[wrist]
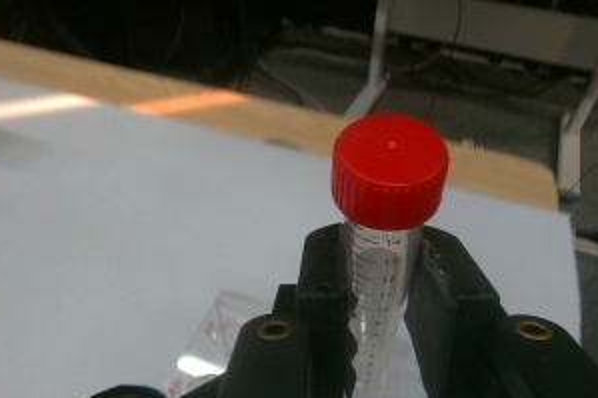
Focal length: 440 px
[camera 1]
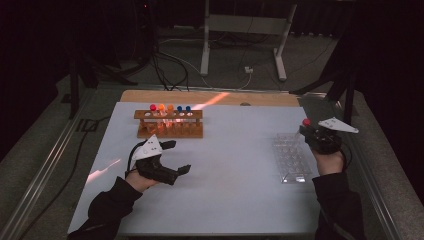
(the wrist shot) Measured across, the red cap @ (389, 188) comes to 0.016m.
